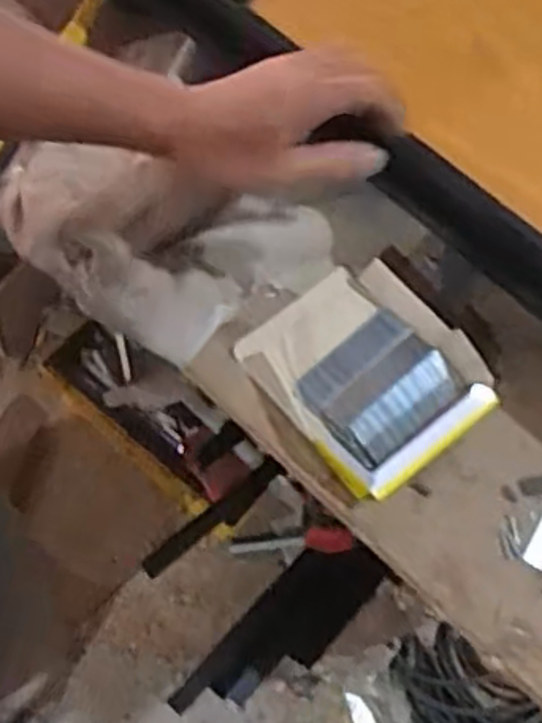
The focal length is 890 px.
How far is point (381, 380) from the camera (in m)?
0.663
